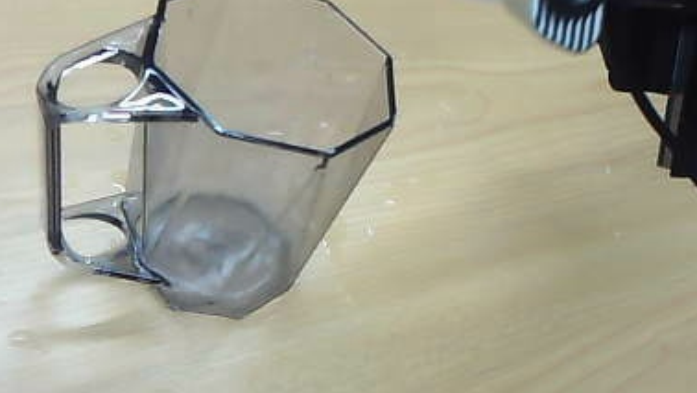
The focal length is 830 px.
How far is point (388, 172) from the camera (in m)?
0.41
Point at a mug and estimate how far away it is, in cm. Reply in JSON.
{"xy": [260, 107], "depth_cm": 31.5}
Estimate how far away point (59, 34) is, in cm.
39.1
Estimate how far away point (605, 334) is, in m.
0.39
